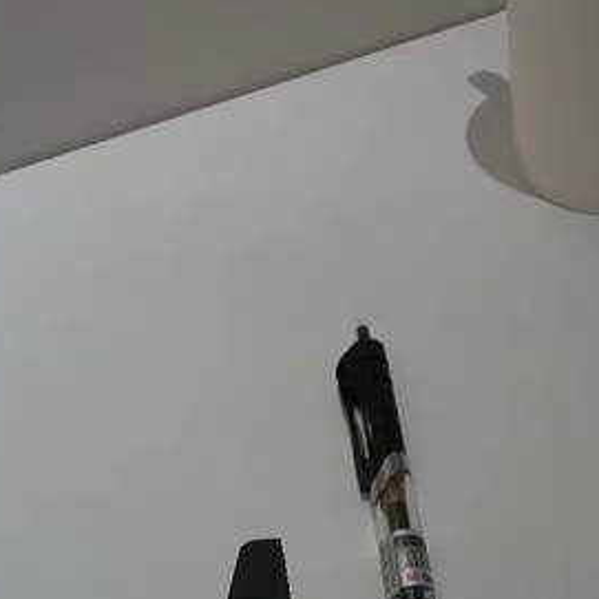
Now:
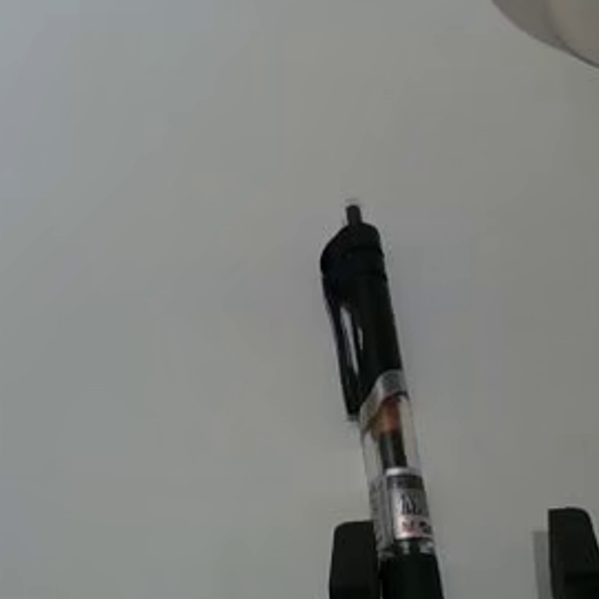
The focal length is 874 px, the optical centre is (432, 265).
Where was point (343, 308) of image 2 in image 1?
[356, 408]
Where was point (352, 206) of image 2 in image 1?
[361, 326]
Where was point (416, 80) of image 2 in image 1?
[414, 229]
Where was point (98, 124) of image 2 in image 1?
[151, 278]
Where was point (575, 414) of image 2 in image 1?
[567, 490]
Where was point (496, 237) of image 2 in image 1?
[489, 349]
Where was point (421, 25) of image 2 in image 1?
[415, 185]
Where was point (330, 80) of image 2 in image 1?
[342, 233]
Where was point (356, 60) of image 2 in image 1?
[364, 216]
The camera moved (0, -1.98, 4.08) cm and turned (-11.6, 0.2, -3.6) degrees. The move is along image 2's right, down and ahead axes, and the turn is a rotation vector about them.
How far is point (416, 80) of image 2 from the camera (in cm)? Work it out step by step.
In image 1: (414, 229)
Lens distortion: small
With the camera's turn undone = (414, 229) rotated by (11.6, -0.2, 3.6) degrees = (418, 47)
Shift in y = 47 - 80 = -33 px
Pixels from centre = 47 - 265 = -218 px
Depth = (focal length * move down - pixels from centre * move ahead) / shift = (874 * (-1.98) - (-218) * 4.08) / (-33) = (-1730.52 - (-889.44)) / (-33) = -841.08 / (-33) = 25.5 cm
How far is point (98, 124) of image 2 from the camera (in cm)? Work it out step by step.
In image 1: (151, 278)
Lens distortion: small
With the camera's turn undone = (151, 278) rotated by (11.6, -0.2, 3.6) degrees = (147, 81)
Shift in x = 147 - 98 = 49 px
Pixels from centre = 147 - 432 = -285 px
Depth = (focal length * move right - pixels from centre * move ahead) / shift = (874 * 0 - (-285) * 4.08) / 49 = (0 - (-1162.8)) / 49 = 1162.8 / 49 = 23.7 cm
